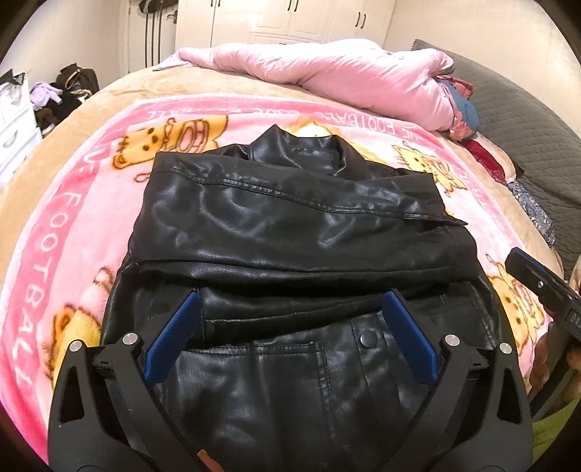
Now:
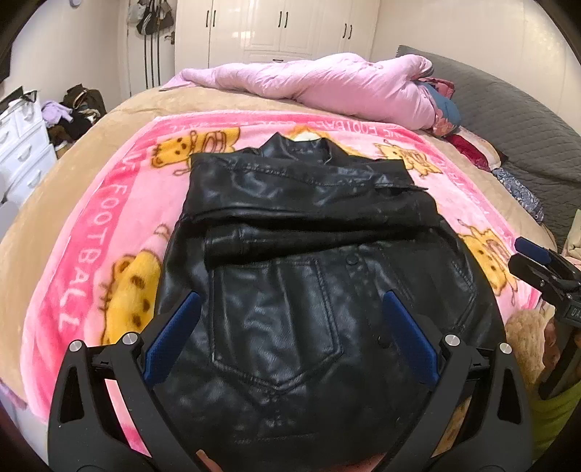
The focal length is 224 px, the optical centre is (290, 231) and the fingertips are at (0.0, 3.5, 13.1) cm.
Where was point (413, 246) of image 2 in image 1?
[443, 305]
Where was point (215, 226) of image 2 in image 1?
[168, 284]
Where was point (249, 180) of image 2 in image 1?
[225, 204]
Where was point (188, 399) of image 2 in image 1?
out of view
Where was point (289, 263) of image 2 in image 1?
[278, 348]
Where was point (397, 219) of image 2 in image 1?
[431, 273]
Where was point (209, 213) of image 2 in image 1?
[159, 264]
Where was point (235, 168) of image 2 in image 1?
[207, 181]
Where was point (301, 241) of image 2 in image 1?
[298, 317]
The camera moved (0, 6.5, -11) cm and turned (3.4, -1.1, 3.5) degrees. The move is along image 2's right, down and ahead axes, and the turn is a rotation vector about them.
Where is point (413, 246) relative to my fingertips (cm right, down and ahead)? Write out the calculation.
Match in image 1: (443, 305)
Lens distortion: too large to triangulate
Estimated depth ≈ 30.9 cm
Right of the camera ≈ 19.1 cm
Down from the camera ≈ 2.3 cm
Offset = (right, down, depth) - fingertips = (19.1, 2.3, 30.9) - (0.0, 3.5, 13.1) = (19.1, -1.2, 17.8) cm
Between the fingers? no
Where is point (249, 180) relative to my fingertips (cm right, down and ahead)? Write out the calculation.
Match in image 1: (225, 204)
Lens distortion: small
Corrected for the turn = (225, 204) rotated by (-3.4, 1.1, -3.5) degrees = (229, 221)
Shift in y = 221 - 180 = 41 px
Pixels from centre = 221 - 231 = -10 px
Depth = (focal length × move down - pixels from centre × move ahead) / shift = (224 × 6.5 - (-10) × (-11)) / 41 = (1456 - 110) / 41 = 1346 / 41 = 32.8 cm
Right of the camera ≈ -6.2 cm
Down from the camera ≈ -7.6 cm
Offset = (right, down, depth) - fingertips = (-6.2, -7.6, 32.8) - (0.0, 3.5, 13.1) = (-6.2, -11.1, 19.7) cm
Between the fingers? no
